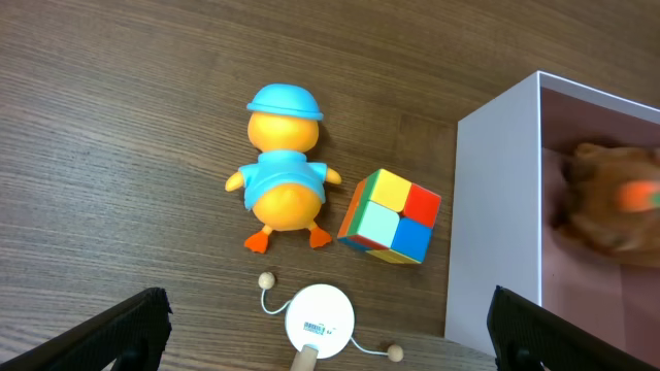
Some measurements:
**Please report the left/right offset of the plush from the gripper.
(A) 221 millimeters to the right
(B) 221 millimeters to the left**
(A) 221 millimeters to the right

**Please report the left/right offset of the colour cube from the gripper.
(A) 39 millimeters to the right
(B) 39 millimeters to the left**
(A) 39 millimeters to the right

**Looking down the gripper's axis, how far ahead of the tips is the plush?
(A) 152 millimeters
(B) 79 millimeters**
(A) 152 millimeters

